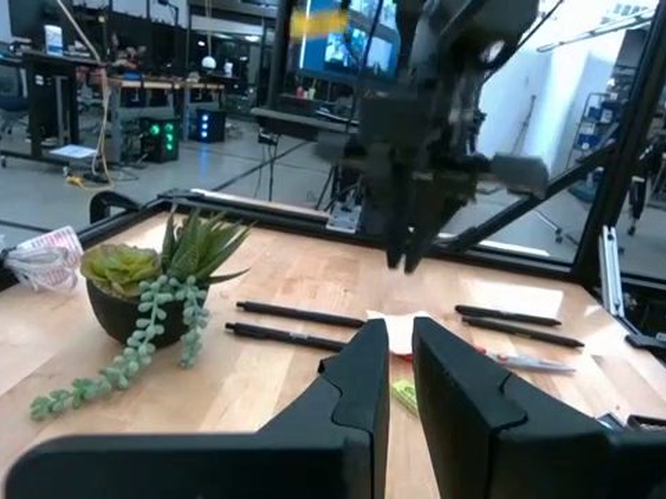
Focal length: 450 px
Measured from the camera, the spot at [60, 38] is three hundred forty centimetres away.
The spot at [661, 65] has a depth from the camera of sixty-one centimetres.
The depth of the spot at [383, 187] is thirty-four centimetres.
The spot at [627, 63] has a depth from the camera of three hundred seventy-two centimetres.
